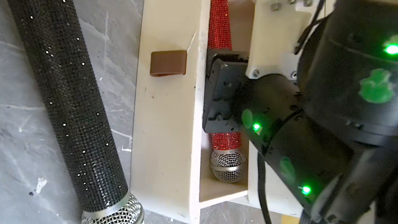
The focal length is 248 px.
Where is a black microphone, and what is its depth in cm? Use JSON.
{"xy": [54, 64], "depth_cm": 16.5}
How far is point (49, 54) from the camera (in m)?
0.163
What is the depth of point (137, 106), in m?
0.256
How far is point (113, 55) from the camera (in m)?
0.236
